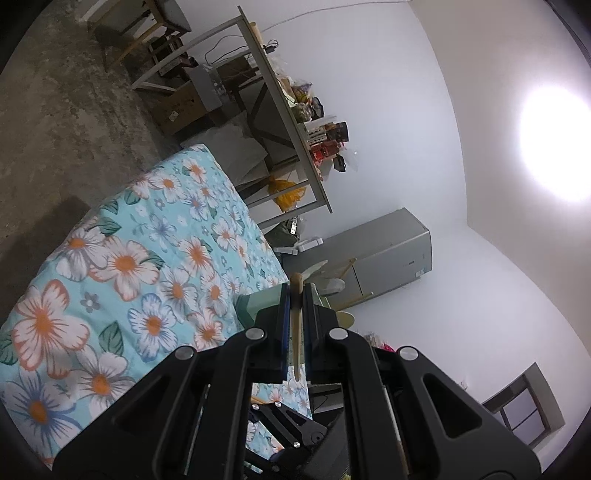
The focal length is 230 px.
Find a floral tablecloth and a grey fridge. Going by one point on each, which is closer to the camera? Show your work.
Floral tablecloth: at (147, 259), depth ≈ 19.2 cm
Grey fridge: at (388, 259), depth ≈ 215.2 cm
Depths: 19.2 < 215.2
Closer: floral tablecloth
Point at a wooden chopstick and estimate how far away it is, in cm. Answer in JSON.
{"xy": [296, 317], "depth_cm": 11.6}
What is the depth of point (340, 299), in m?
2.387
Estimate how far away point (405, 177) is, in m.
2.398
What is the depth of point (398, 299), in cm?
233.5
